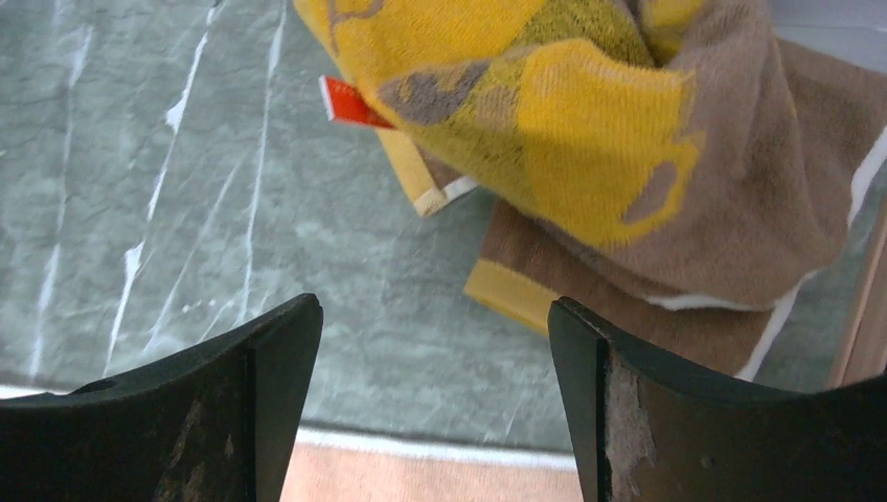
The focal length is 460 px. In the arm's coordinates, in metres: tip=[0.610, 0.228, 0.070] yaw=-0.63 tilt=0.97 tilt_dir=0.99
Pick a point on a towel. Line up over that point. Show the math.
Towel: pixel (669, 138)
Where the gripper would land: (448, 302)
Error right in the image ≈ 0.063 m
Error up in the image ≈ 0.043 m
Image right, in the arm's axes = (cos(yaw), sin(yaw)) = (cos(-0.63), sin(-0.63)) = (0.808, -0.589)
Image up, in the arm's axes = (-sin(yaw), cos(yaw)) = (0.589, 0.808)
Move = error right × image right + error up × image up = 0.063 × (0.808, -0.589) + 0.043 × (0.589, 0.808) = (0.076, -0.002) m
Target = tip + move = (0.610, 0.228) + (0.076, -0.002) = (0.686, 0.226) m
Distance to move = √(0.076² + (-0.002)²) = 0.076 m
Already lined up (within 0.02 m)? 0.076 ≥ 0.02, so no
